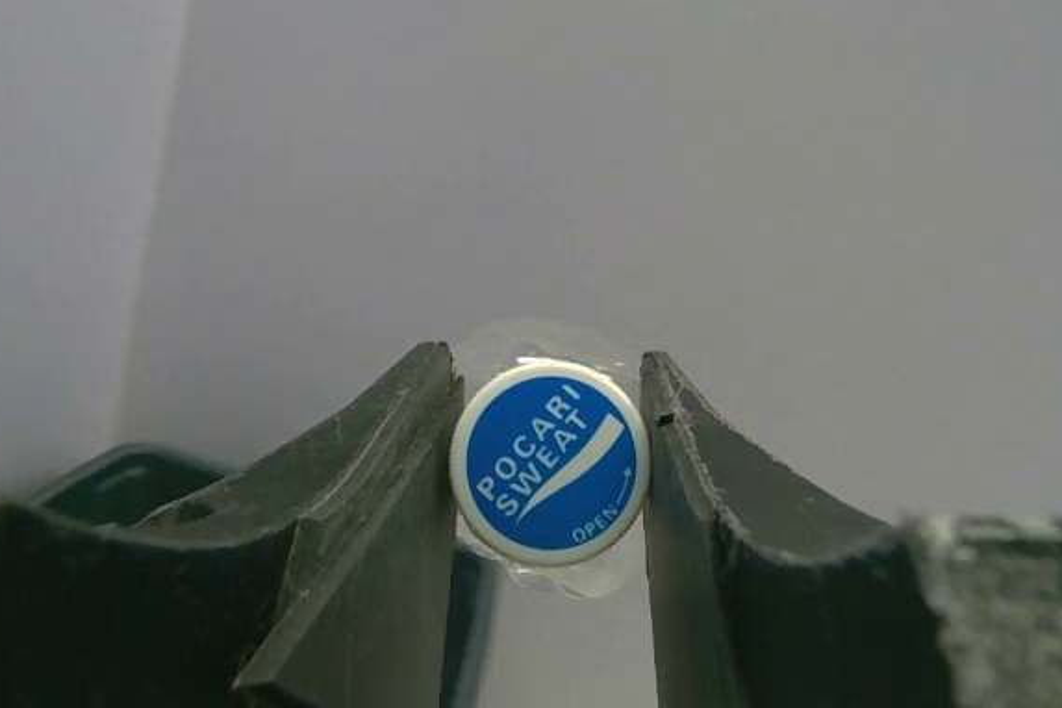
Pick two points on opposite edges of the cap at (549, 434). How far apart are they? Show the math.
True span ≈ 2.8 cm
Opposite edges: (549, 360), (549, 566)
Apparent span = 566 − 360 = 206 px
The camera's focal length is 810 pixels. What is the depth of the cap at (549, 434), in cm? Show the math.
Depth = focal length × true span ÷ apparent span = 810 × 2.8 ÷ 206 = 11.0 cm
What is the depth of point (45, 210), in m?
0.446
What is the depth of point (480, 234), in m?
0.545
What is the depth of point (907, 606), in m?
0.033
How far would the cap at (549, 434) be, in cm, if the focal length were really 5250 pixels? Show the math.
Depth = focal length × true span ÷ apparent span = 5250 × 2.8 ÷ 206 = 71.4 cm
